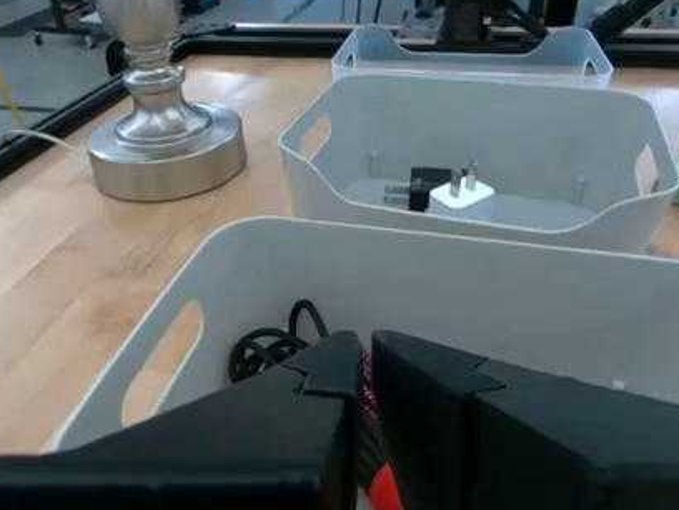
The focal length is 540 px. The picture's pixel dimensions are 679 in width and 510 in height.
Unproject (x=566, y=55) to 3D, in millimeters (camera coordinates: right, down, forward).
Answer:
(191, -168, 464)

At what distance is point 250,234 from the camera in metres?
0.22

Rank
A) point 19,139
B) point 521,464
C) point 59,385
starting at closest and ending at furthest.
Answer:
1. point 521,464
2. point 59,385
3. point 19,139

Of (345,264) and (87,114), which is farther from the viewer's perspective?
(87,114)

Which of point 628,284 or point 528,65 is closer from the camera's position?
point 628,284

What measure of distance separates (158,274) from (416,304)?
0.17m

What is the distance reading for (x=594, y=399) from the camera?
62 millimetres

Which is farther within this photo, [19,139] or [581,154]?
[19,139]

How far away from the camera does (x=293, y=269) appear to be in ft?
0.75

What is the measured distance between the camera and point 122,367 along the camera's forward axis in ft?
0.53

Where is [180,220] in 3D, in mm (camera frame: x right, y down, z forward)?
(-111, -24, 369)

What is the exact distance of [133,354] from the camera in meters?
0.17

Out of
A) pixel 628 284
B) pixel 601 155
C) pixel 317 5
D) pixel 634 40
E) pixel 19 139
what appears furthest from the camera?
pixel 317 5

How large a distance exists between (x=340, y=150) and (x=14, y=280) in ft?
0.74

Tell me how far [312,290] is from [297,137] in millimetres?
115

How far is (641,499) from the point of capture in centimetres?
4.2

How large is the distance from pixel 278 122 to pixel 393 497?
15.59 inches

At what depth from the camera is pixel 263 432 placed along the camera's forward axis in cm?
5.3

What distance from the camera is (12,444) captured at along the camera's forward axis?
0.22m

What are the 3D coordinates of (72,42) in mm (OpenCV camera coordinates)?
(-1782, -1414, 3470)

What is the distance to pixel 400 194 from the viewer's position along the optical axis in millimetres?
368

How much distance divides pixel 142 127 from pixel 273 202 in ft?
0.39

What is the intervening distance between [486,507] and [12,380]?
26.1 centimetres
